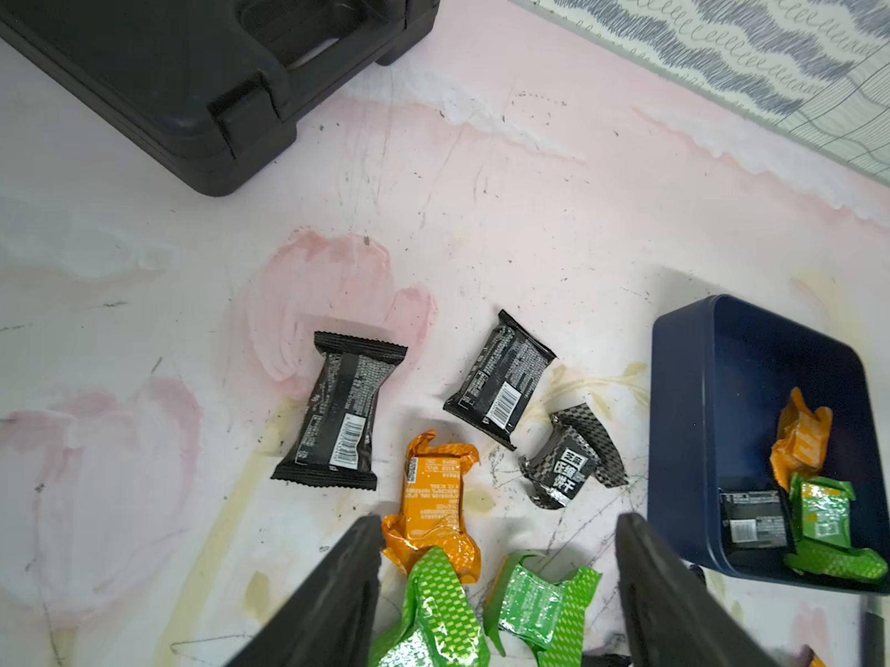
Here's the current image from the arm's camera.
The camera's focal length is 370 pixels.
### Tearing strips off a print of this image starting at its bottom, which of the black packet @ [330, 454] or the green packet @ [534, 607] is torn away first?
The green packet.

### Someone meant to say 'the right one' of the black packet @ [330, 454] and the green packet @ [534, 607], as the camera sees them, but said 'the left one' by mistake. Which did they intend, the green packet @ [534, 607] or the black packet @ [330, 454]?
The green packet.

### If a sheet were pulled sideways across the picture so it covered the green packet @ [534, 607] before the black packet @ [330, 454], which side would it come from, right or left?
Right.

